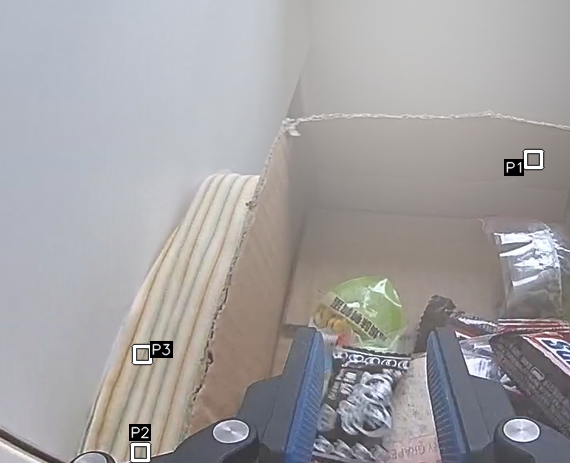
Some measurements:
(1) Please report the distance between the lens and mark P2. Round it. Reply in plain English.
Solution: 0.19 m.
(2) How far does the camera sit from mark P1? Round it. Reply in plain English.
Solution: It's about 0.22 m away.
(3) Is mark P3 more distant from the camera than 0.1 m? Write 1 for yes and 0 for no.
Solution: 1
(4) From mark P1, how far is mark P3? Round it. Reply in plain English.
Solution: It comes to 0.22 m.
